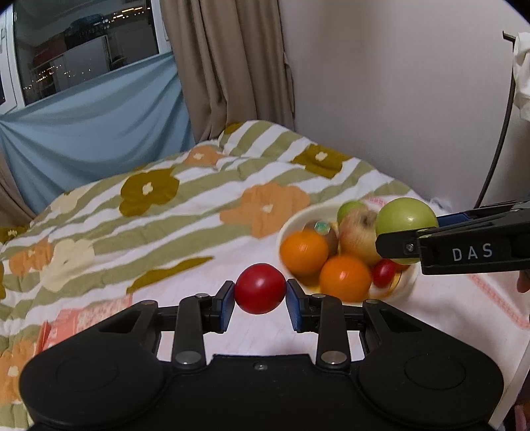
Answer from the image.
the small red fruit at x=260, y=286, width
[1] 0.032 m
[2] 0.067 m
1
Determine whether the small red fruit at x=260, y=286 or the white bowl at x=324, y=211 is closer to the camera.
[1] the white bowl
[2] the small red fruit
2
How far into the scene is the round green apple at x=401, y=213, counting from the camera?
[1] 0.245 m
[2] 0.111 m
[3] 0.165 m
3
